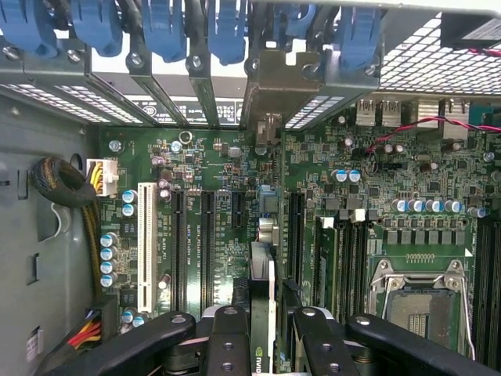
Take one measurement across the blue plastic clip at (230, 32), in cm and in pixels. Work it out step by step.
Real span: about 1.1 cm
Edges: (207, 32), (244, 32)
Span in the image = 244 - 207 = 37 px
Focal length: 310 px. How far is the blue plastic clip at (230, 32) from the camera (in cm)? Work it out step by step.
Distance = focal length * real span / span in the image = 310 * 1.1 / 37 = 9.2 cm
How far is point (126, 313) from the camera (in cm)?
21.1
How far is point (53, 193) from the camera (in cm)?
14.8
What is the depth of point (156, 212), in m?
0.210
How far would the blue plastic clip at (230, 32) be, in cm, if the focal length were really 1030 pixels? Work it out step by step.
Distance = focal length * real span / span in the image = 1030 * 1.1 / 37 = 30.6 cm
